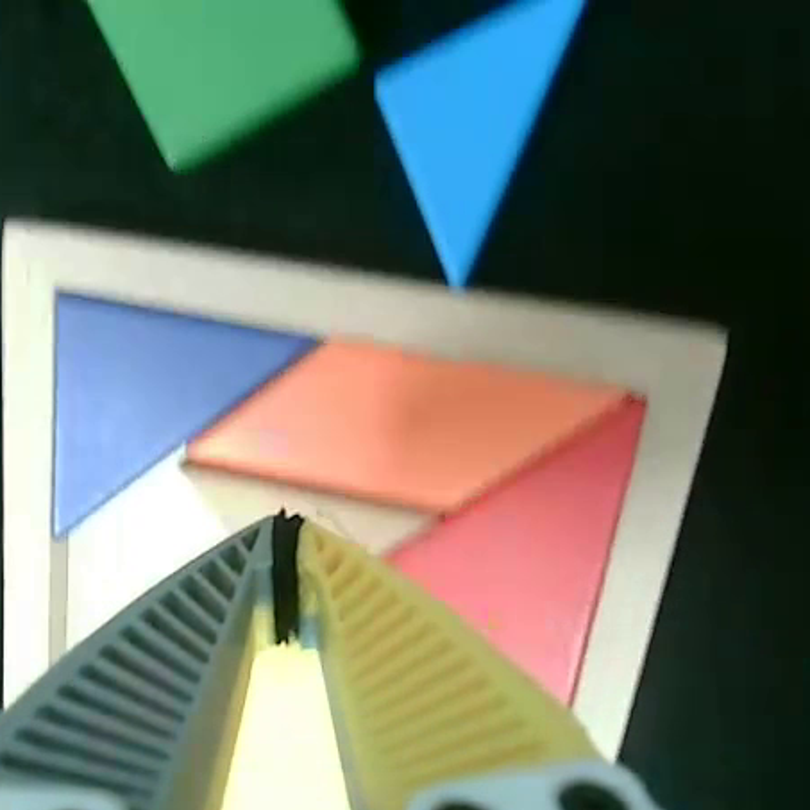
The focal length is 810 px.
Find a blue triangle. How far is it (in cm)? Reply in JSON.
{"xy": [462, 99], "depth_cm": 12.2}
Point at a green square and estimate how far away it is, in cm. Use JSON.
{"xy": [211, 67], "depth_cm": 12.6}
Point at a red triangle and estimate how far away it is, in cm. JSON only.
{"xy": [517, 562], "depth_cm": 14.1}
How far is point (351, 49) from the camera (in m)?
0.12
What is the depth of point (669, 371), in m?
0.13
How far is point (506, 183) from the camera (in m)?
0.13
